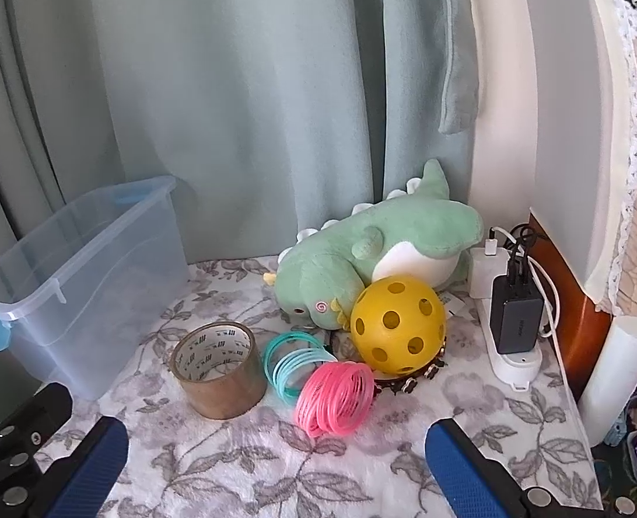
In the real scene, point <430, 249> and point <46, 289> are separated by 35.7 cm, point to point.
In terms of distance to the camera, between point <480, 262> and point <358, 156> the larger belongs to point <358, 156>.
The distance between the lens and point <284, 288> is 37.2 cm.
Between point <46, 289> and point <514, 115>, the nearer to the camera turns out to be point <46, 289>.
